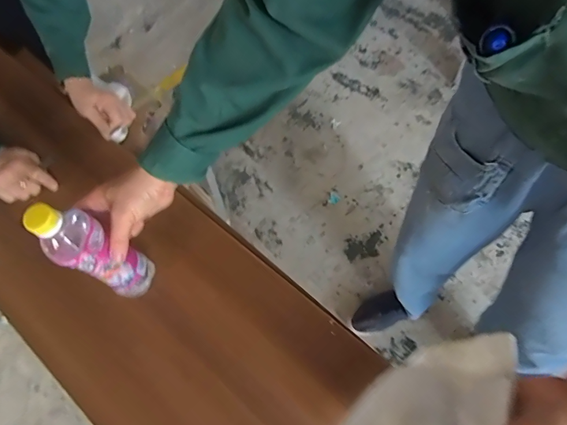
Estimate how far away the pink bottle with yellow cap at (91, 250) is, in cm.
46.9
